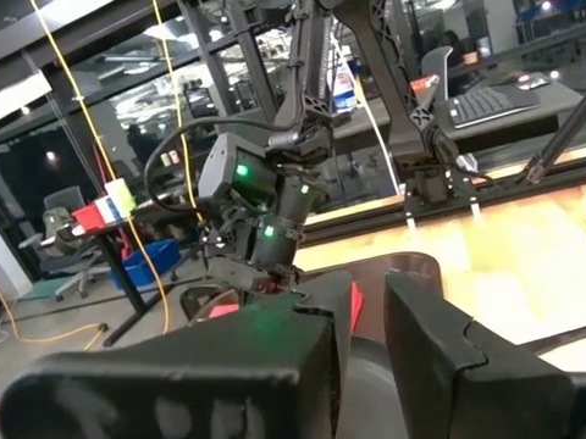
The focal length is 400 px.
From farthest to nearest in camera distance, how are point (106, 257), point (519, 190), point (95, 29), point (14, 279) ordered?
point (14, 279), point (95, 29), point (106, 257), point (519, 190)

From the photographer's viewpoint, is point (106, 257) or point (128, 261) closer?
point (106, 257)

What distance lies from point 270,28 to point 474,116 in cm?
61.6

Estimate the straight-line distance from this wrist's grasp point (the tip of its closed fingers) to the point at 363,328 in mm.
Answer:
363

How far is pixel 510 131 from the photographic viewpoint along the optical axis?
0.85m

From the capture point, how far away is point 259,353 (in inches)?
1.98

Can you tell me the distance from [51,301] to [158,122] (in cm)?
232.8

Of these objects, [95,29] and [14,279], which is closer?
[95,29]

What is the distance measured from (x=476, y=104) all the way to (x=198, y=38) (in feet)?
10.18

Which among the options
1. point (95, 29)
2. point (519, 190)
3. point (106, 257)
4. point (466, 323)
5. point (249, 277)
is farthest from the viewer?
point (95, 29)

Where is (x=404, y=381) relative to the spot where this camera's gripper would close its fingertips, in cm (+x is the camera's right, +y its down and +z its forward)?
(0.6, 1.5, -2.6)

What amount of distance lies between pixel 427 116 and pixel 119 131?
3886mm

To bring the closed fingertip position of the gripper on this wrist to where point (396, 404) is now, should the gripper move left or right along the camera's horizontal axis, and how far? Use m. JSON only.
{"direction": "right", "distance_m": 0.070}

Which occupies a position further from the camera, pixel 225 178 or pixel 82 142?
pixel 82 142

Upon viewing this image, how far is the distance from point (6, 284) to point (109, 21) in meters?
3.16

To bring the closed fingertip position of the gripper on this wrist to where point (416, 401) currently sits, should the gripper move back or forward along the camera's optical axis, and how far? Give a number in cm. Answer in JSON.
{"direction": "back", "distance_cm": 3.3}

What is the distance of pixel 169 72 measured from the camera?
3.63 metres

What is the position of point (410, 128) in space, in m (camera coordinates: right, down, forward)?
(0.182, -0.140, 0.598)

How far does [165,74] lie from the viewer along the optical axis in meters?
3.71

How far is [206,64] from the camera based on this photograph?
3.59 meters

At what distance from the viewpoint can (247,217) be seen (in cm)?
43.3

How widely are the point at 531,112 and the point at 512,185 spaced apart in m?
0.33

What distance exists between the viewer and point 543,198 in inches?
23.24

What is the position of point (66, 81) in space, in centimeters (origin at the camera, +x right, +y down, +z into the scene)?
(-208.3, -127.9, 378.7)

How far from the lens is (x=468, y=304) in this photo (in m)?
0.42

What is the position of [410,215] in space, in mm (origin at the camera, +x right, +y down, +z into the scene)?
(206, -7, 676)

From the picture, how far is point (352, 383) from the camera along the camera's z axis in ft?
1.18
